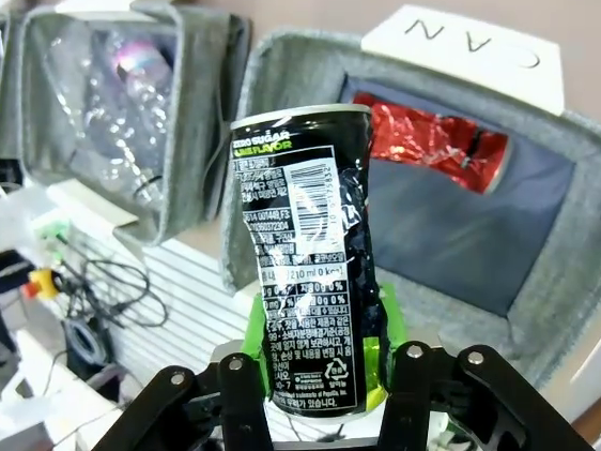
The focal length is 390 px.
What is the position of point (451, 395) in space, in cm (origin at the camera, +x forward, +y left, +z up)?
(9.8, -4.3, -4.9)

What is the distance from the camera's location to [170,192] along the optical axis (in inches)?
12.85

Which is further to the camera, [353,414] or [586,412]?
[586,412]

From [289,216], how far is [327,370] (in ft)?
0.170

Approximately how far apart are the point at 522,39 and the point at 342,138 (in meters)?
0.215

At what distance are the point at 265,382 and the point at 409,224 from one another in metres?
0.255

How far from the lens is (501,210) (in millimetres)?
300

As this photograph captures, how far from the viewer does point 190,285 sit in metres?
0.658

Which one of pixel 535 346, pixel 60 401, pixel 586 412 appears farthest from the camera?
pixel 60 401

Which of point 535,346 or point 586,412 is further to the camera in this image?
point 586,412

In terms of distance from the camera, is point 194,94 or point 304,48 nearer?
point 304,48

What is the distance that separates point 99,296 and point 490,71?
83.5 cm

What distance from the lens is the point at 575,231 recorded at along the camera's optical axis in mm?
266

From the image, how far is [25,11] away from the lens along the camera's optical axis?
466 millimetres

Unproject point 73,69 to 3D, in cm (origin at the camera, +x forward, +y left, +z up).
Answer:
(42.6, 30.1, 20.5)

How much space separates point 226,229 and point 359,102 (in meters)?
0.154

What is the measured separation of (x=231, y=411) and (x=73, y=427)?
113.0 centimetres

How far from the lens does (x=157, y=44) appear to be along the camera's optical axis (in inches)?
15.09

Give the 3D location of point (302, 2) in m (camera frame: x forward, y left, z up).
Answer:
(0.319, 0.000, 0.204)

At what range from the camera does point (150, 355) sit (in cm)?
78.0

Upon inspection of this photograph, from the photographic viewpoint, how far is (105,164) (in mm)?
458

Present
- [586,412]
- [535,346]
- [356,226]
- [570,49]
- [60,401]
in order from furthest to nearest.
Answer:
1. [60,401]
2. [586,412]
3. [535,346]
4. [570,49]
5. [356,226]

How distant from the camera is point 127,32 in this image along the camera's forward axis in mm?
393
